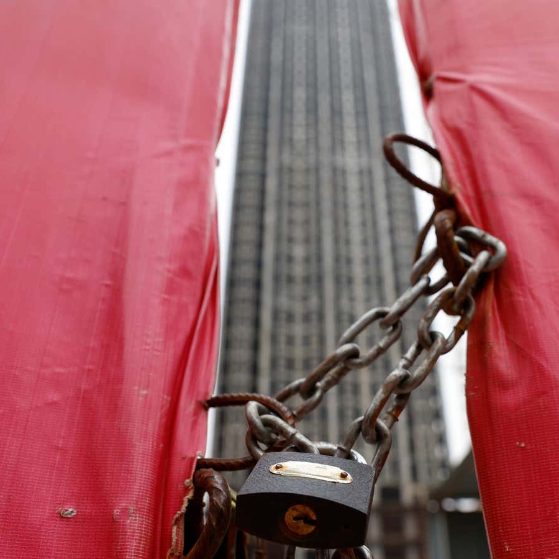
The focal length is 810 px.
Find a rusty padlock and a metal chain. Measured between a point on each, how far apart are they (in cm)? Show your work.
Rusty padlock: at (307, 500), depth: about 28.8 cm
Metal chain: at (349, 355), depth: about 36.6 cm
Gap across the image: about 4.7 cm
Depth gap = 36.6 - 28.8 = 7.8 cm
Distance = sqrt(gap across the image^2 + depth gap^2) = sqrt(4.7^2 + 7.8^2) = 9.1 cm
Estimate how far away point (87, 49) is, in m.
0.455
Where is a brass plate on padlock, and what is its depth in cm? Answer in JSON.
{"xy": [312, 471], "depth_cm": 30.1}
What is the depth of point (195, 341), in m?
0.381
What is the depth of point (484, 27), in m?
0.479
